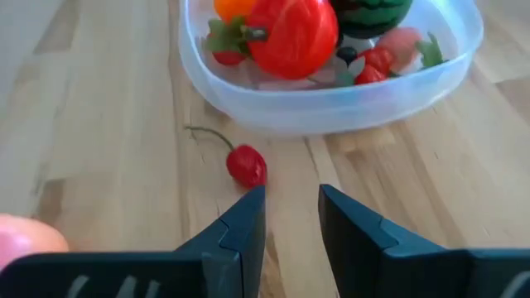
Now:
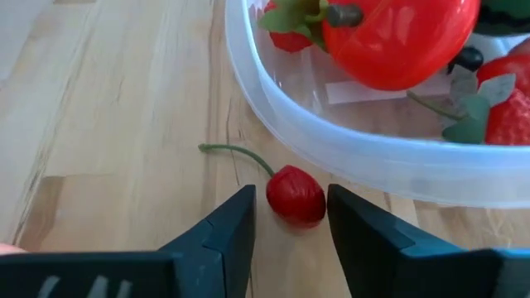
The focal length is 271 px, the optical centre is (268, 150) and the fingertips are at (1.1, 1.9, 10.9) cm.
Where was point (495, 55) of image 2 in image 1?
[363, 49]
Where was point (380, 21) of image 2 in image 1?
[280, 34]
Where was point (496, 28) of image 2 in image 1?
[363, 33]
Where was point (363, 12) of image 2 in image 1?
[269, 30]
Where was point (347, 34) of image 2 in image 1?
[263, 46]
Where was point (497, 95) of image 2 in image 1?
[357, 70]
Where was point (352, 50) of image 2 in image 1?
[268, 56]
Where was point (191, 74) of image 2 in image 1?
[158, 93]
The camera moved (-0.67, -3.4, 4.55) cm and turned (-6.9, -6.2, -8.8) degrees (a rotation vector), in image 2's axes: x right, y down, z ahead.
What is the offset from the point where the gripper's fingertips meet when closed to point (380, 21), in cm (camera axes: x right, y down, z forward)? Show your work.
In image 1: (280, 34)
Lens distortion: small
Without the rotation = (280, 34) rotated by (6.9, 6.2, 8.8) degrees = (333, -3)
Shift in x = 333 - 380 = -47 px
Pixels from centre = 333 - 268 = 65 px
Depth = (focal length · move right - pixels from centre · move ahead) / shift = (271 · (-0.67) - 65 · 4.55) / (-47) = (-181.57 - 295.75) / (-47) = -477.32 / (-47) = 10.2 cm
Right of the camera = (x - centre x) · depth / focal length = (380 - 268) · 10.2 / 271 = 4.2 cm
Down from the camera = (y - centre y) · depth / focal length = (21 - 150) · 10.2 / 271 = -4.9 cm
From the fingertips = (right, down, depth) - fingertips = (4.2, -4.9, 10.2) - (1.1, 1.9, 10.9) = (3.1, -6.8, -0.7) cm
Would closing now pinch that exact spot? no
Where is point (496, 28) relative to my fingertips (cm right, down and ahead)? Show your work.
In image 1: (363, 33)
Lens distortion: small
Without the rotation = (363, 33) rotated by (6.9, 6.2, 8.8) degrees = (426, 5)
Shift in x = 426 - 496 = -70 px
Pixels from centre = 426 - 268 = 158 px
Depth = (focal length · move right - pixels from centre · move ahead) / shift = (271 · (-0.67) - 158 · 4.55) / (-70) = (-181.57 - 718.9) / (-70) = -900.47 / (-70) = 12.9 cm
Right of the camera ≈ 11.0 cm
Down from the camera ≈ -5.9 cm
From the fingertips = (right, down, depth) - fingertips = (11.0, -5.9, 12.9) - (1.1, 1.9, 10.9) = (9.9, -7.8, 2.0) cm
Would closing now pinch that exact spot? no
